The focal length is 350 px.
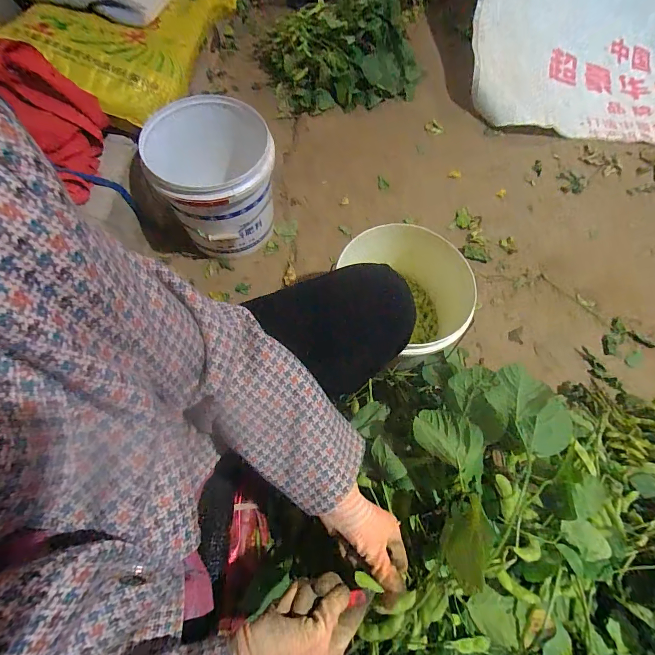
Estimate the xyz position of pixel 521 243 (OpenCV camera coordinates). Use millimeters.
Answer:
(507, -218, 910)

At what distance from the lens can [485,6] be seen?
41.55 inches

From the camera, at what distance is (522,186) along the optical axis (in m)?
0.997

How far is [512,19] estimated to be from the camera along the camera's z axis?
111.3 cm

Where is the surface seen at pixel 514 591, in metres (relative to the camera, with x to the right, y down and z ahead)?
(0.200, 0.282, 0.373)

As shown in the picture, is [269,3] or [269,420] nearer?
[269,420]

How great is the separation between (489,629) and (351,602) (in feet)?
0.510

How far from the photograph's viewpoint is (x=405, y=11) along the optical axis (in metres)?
1.214

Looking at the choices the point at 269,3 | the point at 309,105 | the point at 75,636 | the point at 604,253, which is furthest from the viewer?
the point at 269,3

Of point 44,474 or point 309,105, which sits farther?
point 309,105

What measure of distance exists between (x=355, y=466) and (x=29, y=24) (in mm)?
988

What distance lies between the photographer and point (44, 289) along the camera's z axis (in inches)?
6.34

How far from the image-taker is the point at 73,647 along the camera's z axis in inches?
9.02

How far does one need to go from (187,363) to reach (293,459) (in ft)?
0.516

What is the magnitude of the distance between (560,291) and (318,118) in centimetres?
84.1

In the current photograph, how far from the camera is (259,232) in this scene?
818mm

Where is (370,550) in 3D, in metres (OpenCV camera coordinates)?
(0.046, 0.239, 0.374)

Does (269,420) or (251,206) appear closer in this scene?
(269,420)

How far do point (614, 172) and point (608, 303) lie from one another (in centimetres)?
43.7

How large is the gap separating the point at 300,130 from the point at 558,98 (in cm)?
79.8

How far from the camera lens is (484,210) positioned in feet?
3.214

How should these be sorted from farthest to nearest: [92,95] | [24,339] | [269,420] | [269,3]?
[269,3]
[92,95]
[269,420]
[24,339]

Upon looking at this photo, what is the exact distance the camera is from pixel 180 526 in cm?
26.3
